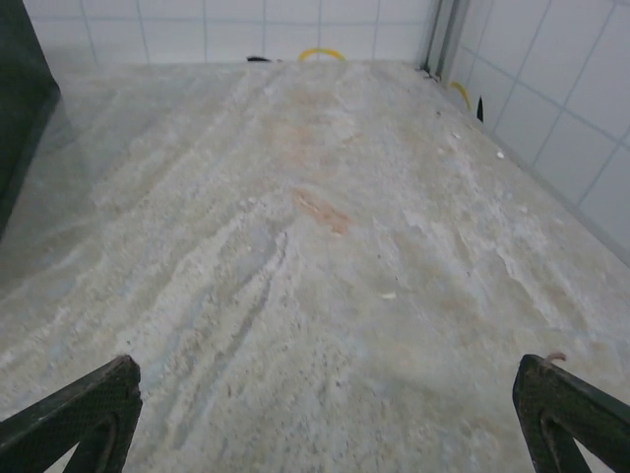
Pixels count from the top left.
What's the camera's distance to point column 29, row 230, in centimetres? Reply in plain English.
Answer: The camera is separated from point column 29, row 230 by 23.3cm.
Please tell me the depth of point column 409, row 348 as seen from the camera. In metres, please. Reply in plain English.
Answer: Along the camera's viewing axis, point column 409, row 348 is 0.190m out.
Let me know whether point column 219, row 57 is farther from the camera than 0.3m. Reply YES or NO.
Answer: YES
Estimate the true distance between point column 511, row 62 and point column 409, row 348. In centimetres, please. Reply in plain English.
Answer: The straight-line distance between point column 511, row 62 and point column 409, row 348 is 38.9cm.
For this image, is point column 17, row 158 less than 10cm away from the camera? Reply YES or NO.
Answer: NO
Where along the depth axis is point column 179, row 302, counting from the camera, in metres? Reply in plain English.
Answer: From where the picture was taken, point column 179, row 302 is about 0.201m away.
